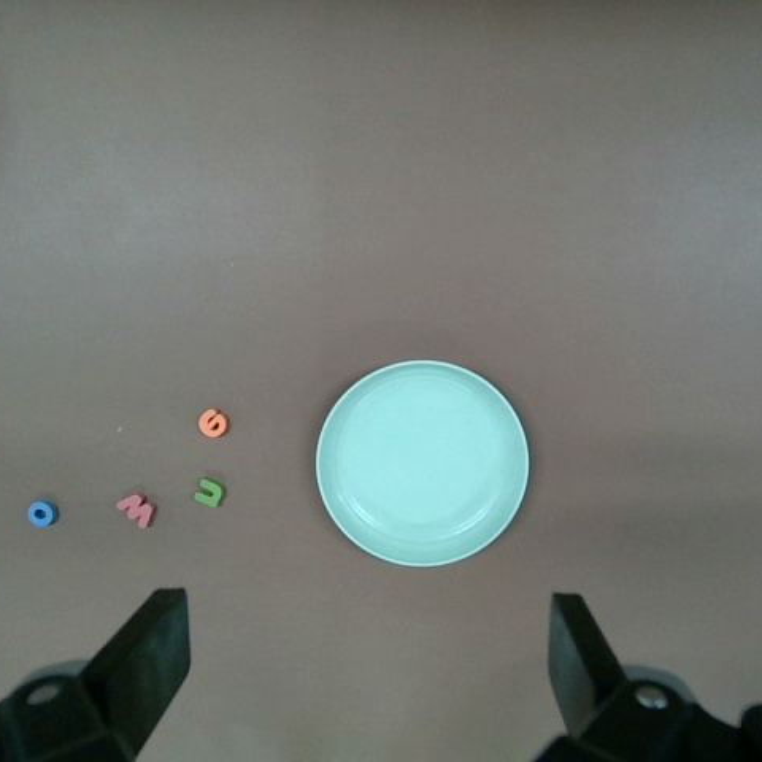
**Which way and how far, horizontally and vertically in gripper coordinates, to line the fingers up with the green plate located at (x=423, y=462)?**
It's 2.3 centimetres to the right and 6.6 centimetres down.

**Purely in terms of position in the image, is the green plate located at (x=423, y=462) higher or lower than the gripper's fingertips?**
The green plate located at (x=423, y=462) is higher in the image.

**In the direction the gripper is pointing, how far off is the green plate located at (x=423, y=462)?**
42.5 centimetres or so.

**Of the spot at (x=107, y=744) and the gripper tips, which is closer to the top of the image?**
The gripper tips are closer to the top edge than the spot at (x=107, y=744).

